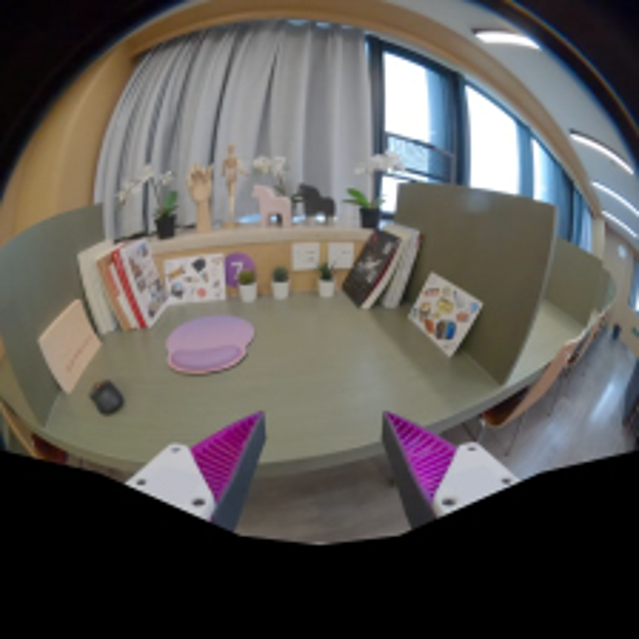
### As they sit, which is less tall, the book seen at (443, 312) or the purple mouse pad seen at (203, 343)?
purple mouse pad

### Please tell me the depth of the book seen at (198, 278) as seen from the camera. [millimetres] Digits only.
738

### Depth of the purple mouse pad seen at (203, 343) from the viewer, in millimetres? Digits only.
548

